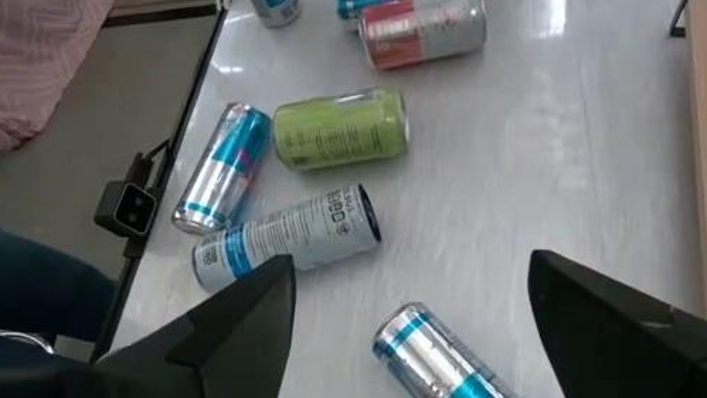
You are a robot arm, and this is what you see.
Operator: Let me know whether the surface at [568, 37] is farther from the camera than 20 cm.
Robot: Yes
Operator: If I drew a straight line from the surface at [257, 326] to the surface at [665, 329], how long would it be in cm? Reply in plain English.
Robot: The actual distance between the surface at [257, 326] and the surface at [665, 329] is close to 6.6 cm.
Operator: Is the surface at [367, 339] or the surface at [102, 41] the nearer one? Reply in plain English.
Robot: Between the surface at [367, 339] and the surface at [102, 41], the one that comes first in depth is the surface at [367, 339].
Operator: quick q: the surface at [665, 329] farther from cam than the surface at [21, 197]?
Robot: No
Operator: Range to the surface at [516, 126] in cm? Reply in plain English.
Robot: The depth of the surface at [516, 126] is 43.1 cm.
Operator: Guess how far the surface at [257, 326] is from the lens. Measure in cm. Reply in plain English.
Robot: The range from the camera to the surface at [257, 326] is 7.6 cm.
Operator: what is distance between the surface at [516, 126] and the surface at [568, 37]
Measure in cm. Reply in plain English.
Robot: A straight line from the surface at [516, 126] to the surface at [568, 37] would be 12.1 cm long.
